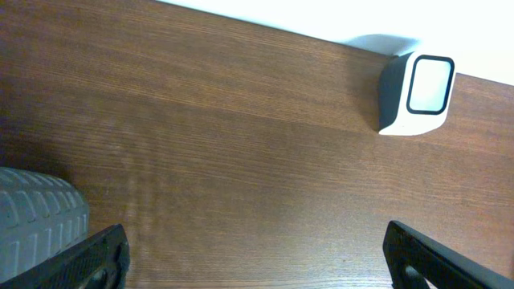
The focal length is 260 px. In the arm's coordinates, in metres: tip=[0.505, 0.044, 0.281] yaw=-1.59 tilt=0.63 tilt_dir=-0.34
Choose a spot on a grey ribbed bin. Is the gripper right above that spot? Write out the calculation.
Grey ribbed bin: at (43, 205)
Where the gripper would land: (212, 195)
Error right in the picture ~ -0.156 m
Error up in the picture ~ -0.004 m
Picture right, in the arm's axes = (cos(yaw), sin(yaw)) = (cos(-1.59), sin(-1.59)) = (-0.019, -1.000)
Picture up, in the arm's axes = (-sin(yaw), cos(yaw)) = (1.000, -0.019)
Move = error right * picture right + error up * picture up = -0.156 * (-0.019, -1.000) + (-0.004) * (1.000, -0.019) = (-0.001, 0.156) m
Goal = tip + move = (0.505, 0.044) + (-0.001, 0.156) = (0.504, 0.200) m
Distance to move = sqrt((-0.001)**2 + 0.156**2) = 0.156 m
Lined up (within 0.02 m)? 0.156 >= 0.02, so no
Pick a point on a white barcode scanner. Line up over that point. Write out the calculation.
White barcode scanner: at (418, 73)
Where the gripper would land: (212, 195)
Error right in the picture ~ 0.290 m
Error up in the picture ~ 0.179 m
Picture right, in the arm's axes = (cos(yaw), sin(yaw)) = (cos(-1.59), sin(-1.59)) = (-0.019, -1.000)
Picture up, in the arm's axes = (-sin(yaw), cos(yaw)) = (1.000, -0.019)
Move = error right * picture right + error up * picture up = 0.290 * (-0.019, -1.000) + 0.179 * (1.000, -0.019) = (0.173, -0.293) m
Goal = tip + move = (0.505, 0.044) + (0.173, -0.293) = (0.678, -0.249) m
Distance to move = sqrt(0.173**2 + (-0.293)**2) = 0.340 m
Lined up before moving (within 0.02 m)? 0.340 >= 0.02, so no
